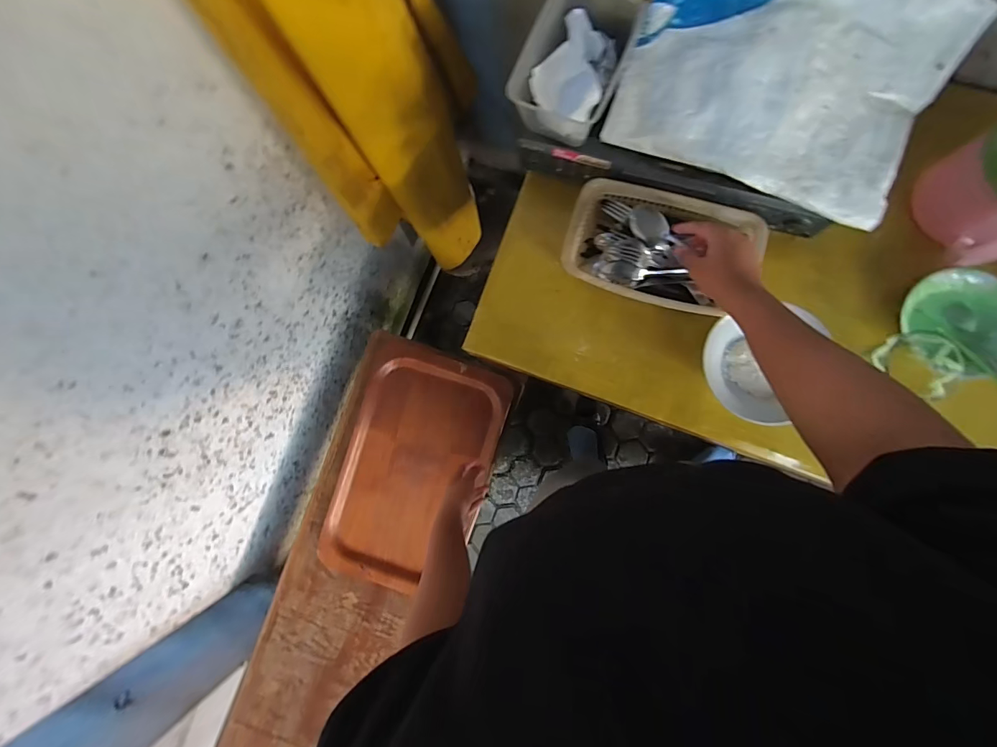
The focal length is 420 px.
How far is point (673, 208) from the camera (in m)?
0.576
